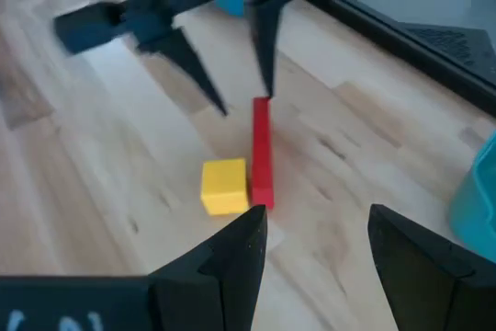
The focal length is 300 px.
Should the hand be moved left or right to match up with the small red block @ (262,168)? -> Left
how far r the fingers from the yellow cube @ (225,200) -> 11.3 cm
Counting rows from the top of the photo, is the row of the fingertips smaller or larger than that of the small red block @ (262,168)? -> Larger
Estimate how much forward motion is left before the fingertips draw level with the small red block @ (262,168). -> 10.3 cm
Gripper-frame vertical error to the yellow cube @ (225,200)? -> 3.8 cm down
